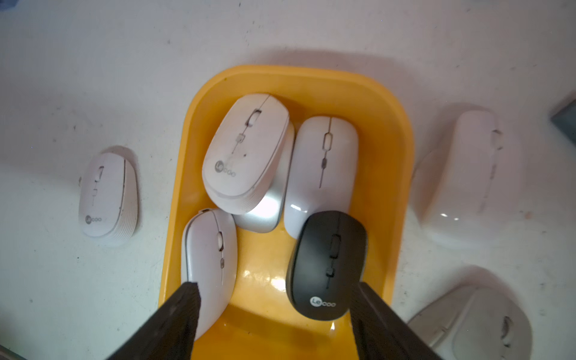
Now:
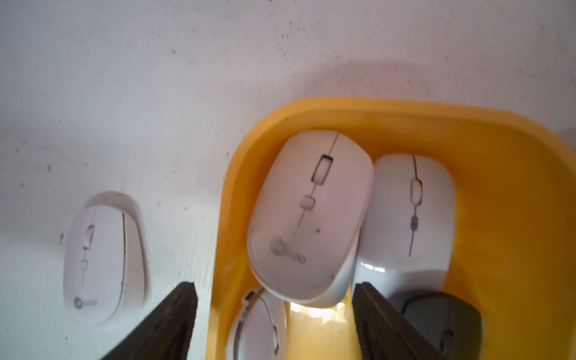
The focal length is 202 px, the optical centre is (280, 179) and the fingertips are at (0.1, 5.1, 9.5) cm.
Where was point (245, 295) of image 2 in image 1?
[201, 210]
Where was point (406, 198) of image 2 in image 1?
[320, 146]
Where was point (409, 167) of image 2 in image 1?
[325, 125]
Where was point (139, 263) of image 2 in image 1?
[134, 198]
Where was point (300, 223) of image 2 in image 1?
[234, 151]
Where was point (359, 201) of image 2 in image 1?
[274, 138]
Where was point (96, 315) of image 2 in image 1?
[100, 228]
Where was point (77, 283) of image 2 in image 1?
[88, 205]
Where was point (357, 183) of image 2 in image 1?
[275, 127]
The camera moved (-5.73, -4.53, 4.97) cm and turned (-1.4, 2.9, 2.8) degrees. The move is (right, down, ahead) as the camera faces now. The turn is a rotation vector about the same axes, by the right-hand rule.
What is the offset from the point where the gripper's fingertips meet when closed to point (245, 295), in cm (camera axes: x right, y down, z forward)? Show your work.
Match in image 1: (201, 210)
Lens distortion: small
Corrected for the turn = (201, 210) rotated by (1.4, -2.9, -2.8) degrees = (191, 210)
Shift in y = 210 - 295 = -85 px
Pixels from centre = 210 - 179 = 31 px
Depth = (focal length * move down - pixels from centre * move ahead) / shift = (202 * (-4.53) - 31 * 4.97) / (-85) = (-915.06 - 154.07) / (-85) = -1069.13 / (-85) = 12.6 cm
Right of the camera: about -2.2 cm
Down from the camera: about 6.8 cm
Offset = (right, down, depth) - fingertips = (-2.2, 6.8, 12.6) - (0.1, 5.1, 9.5) = (-2.3, 1.7, 3.1) cm
Would the fingertips close on that exact spot? no
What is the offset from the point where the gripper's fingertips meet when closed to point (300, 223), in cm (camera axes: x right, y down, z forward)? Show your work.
Match in image 1: (234, 151)
Lens distortion: small
Corrected for the turn = (234, 151) rotated by (1.4, -2.9, -2.8) degrees = (221, 148)
Shift in x = 221 - 300 = -79 px
Pixels from centre = 221 - 280 = -59 px
Depth = (focal length * move right - pixels from centre * move ahead) / shift = (202 * (-5.73) - (-59) * 4.97) / (-79) = (-1157.46 - (-293.23)) / (-79) = -864.23 / (-79) = 10.9 cm
Right of the camera: about 1.1 cm
Down from the camera: about 2.2 cm
Offset = (right, down, depth) - fingertips = (1.1, 2.2, 10.9) - (0.1, 5.1, 9.5) = (1.0, -2.9, 1.4) cm
Would the fingertips close on that exact spot? no
